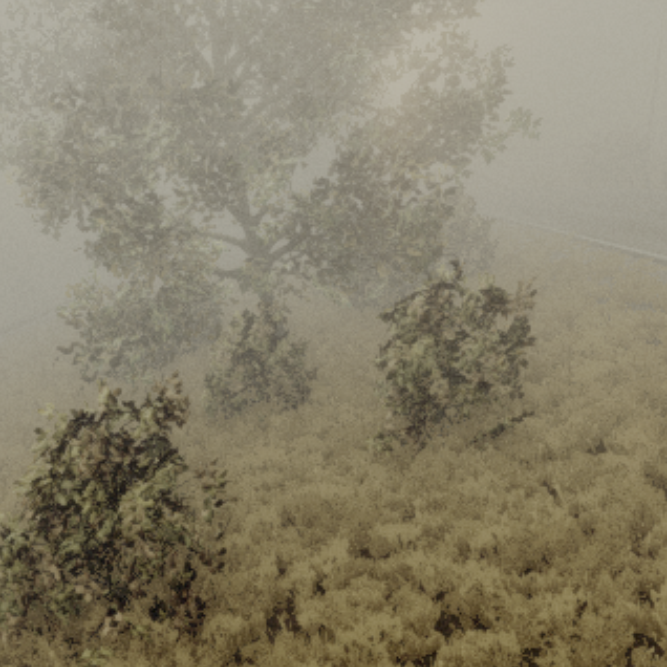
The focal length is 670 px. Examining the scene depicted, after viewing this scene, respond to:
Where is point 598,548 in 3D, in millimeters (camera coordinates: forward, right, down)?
(7818, 2877, 2414)

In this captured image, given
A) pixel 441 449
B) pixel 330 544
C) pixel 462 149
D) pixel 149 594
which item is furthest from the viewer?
pixel 462 149

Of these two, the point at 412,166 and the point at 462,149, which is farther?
the point at 462,149

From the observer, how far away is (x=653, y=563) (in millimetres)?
8269

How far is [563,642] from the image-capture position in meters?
6.81

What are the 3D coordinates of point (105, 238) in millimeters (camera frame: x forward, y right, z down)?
(15141, -5339, -2194)

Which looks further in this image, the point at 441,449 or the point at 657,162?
the point at 657,162

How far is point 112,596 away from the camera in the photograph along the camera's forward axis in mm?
8466

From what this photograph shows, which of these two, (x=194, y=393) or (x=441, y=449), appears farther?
(x=194, y=393)

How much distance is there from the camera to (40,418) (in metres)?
19.9

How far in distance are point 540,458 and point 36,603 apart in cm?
812

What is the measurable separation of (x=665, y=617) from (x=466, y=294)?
645 cm

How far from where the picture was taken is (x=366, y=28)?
797 inches

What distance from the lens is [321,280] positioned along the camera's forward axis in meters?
18.3

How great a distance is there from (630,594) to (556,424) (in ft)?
17.1

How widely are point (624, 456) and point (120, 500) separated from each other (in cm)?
703

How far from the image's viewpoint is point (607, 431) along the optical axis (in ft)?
39.0

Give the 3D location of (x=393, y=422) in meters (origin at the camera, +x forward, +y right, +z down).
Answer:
(13.47, 1.09, 1.80)

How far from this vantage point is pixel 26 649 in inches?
326

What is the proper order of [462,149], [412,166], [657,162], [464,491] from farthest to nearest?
[657,162] → [462,149] → [412,166] → [464,491]
